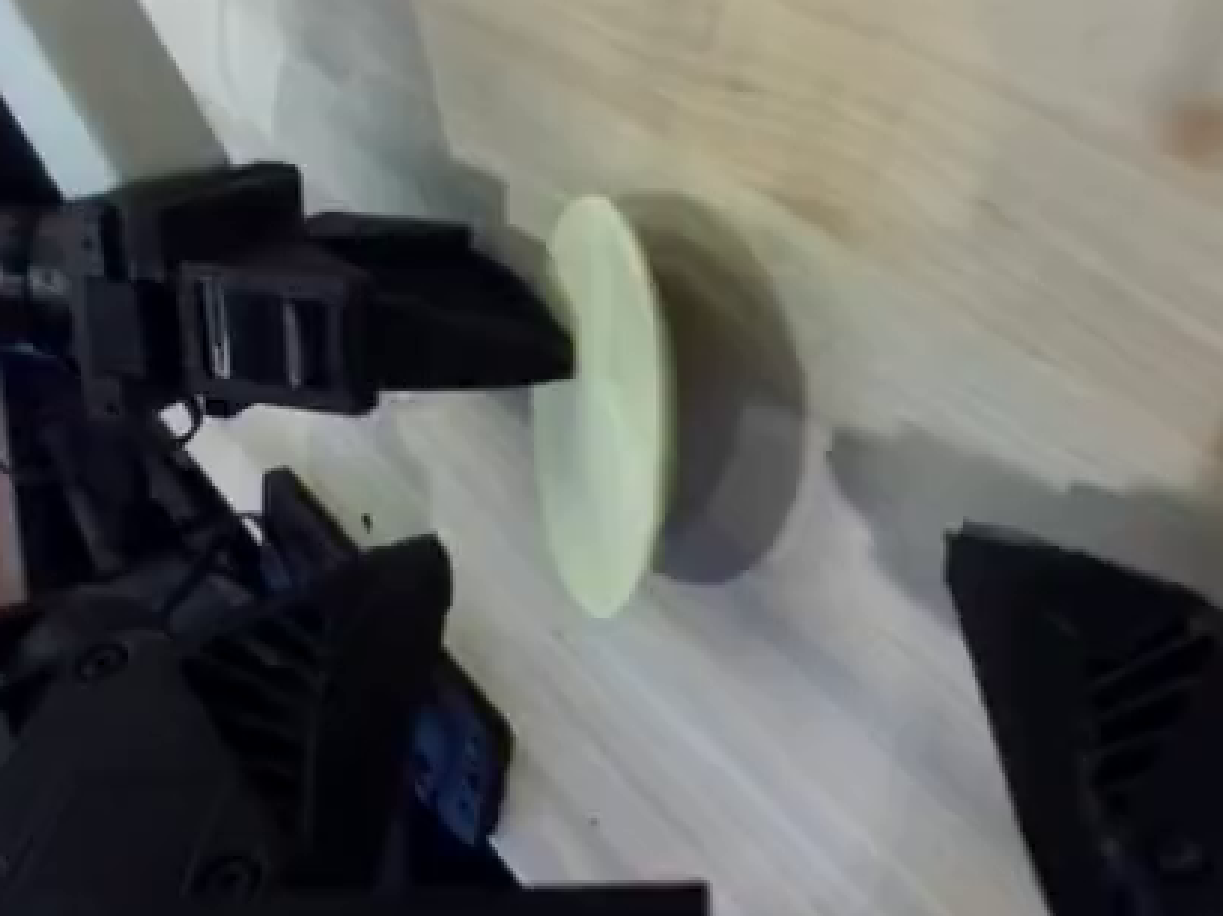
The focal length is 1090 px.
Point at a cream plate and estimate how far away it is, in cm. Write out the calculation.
Position in the image: (610, 401)
Edge pixels: (604, 198), (604, 616)
Span in the image = 616 - 198 = 418 px
True span ≈ 11.2 cm
Distance = focal length × true span / span in the image = 1090 × 11.2 / 418 = 29.2 cm
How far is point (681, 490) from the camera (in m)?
0.318
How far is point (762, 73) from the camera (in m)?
0.262
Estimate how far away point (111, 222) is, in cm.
28.4
